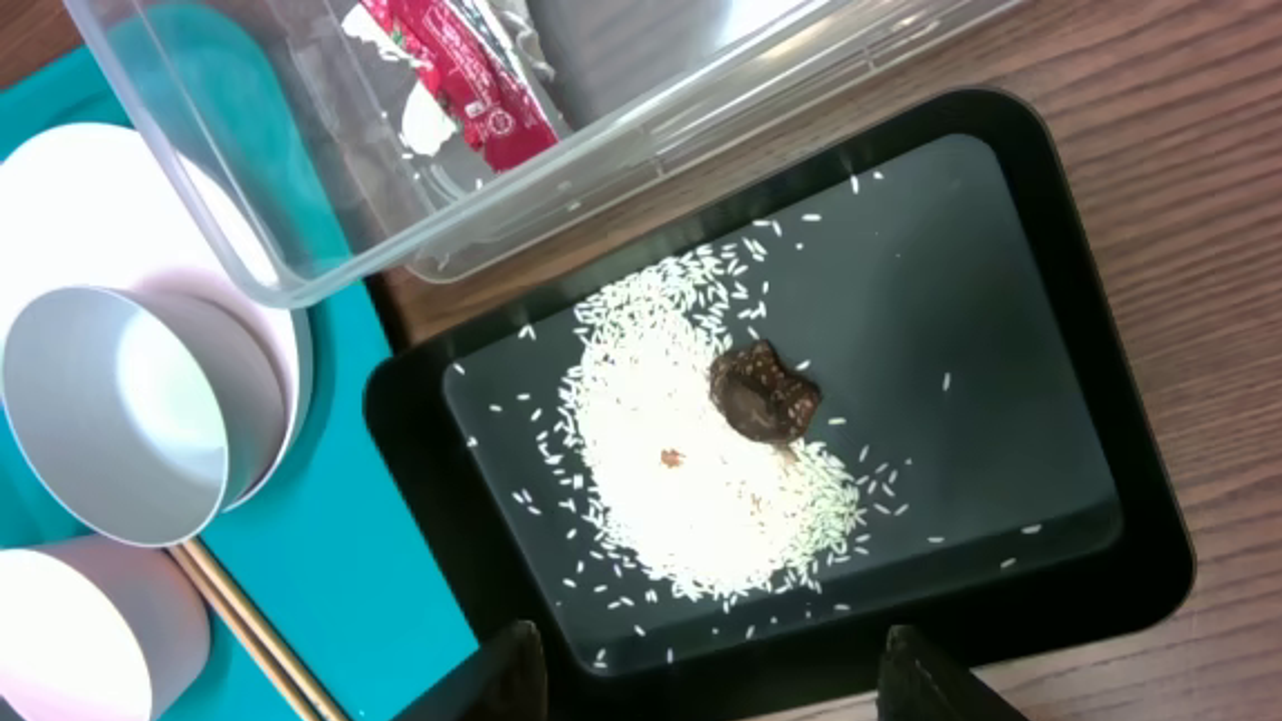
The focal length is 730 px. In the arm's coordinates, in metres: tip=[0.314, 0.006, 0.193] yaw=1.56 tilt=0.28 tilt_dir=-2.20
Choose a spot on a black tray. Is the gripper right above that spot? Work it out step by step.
Black tray: at (934, 282)
Where the gripper would land: (826, 357)
Offset right in the picture ≈ 0.038 m
Offset up in the picture ≈ 0.029 m
Picture right, in the arm's axes = (cos(yaw), sin(yaw)) = (cos(1.56), sin(1.56)) = (0.011, 1.000)
Picture up, in the arm's axes = (-sin(yaw), cos(yaw)) = (-1.000, 0.011)
Move = offset right * picture right + offset up * picture up = 0.038 * (0.011, 1.000) + 0.029 * (-1.000, 0.011) = (-0.029, 0.038) m
Target = tip + move = (0.314, 0.006) + (-0.029, 0.038) = (0.285, 0.044) m
Length of the move = sqrt((-0.029)^2 + 0.038^2) = 0.048 m
Lined up (within 0.02 m)? 0.048 >= 0.02, so no
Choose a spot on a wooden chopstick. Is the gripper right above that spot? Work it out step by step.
Wooden chopstick: at (190, 568)
Where the gripper would land: (826, 357)
Offset right in the picture ≈ -0.334 m
Offset up in the picture ≈ -0.134 m
Picture right, in the arm's axes = (cos(yaw), sin(yaw)) = (cos(1.56), sin(1.56)) = (0.011, 1.000)
Picture up, in the arm's axes = (-sin(yaw), cos(yaw)) = (-1.000, 0.011)
Move = offset right * picture right + offset up * picture up = -0.334 * (0.011, 1.000) + (-0.134) * (-1.000, 0.011) = (0.130, -0.335) m
Target = tip + move = (0.314, 0.006) + (0.130, -0.335) = (0.444, -0.329) m
Length of the move = sqrt(0.130^2 + (-0.335)^2) = 0.359 m
Lined up (within 0.02 m)? 0.359 >= 0.02, so no
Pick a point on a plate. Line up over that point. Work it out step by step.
Plate: at (101, 231)
Where the gripper would land: (826, 357)
Offset right in the picture ≈ -0.348 m
Offset up in the picture ≈ 0.043 m
Picture right, in the arm's axes = (cos(yaw), sin(yaw)) = (cos(1.56), sin(1.56)) = (0.011, 1.000)
Picture up, in the arm's axes = (-sin(yaw), cos(yaw)) = (-1.000, 0.011)
Move = offset right * picture right + offset up * picture up = -0.348 * (0.011, 1.000) + 0.043 * (-1.000, 0.011) = (-0.047, -0.348) m
Target = tip + move = (0.314, 0.006) + (-0.047, -0.348) = (0.267, -0.342) m
Length of the move = sqrt((-0.047)^2 + (-0.348)^2) = 0.351 m
Lined up before moving (within 0.02 m)? 0.351 >= 0.02, so no
